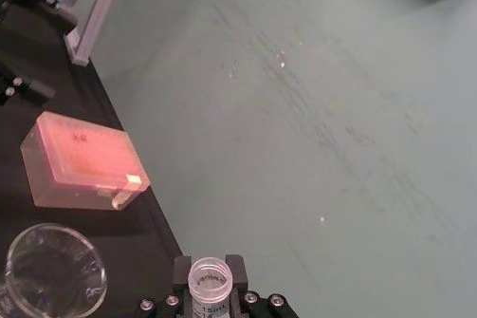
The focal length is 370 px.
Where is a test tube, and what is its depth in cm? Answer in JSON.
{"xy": [209, 280], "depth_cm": 14.5}
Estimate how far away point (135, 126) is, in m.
1.09
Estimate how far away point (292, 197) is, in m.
0.76
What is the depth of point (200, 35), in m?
0.98
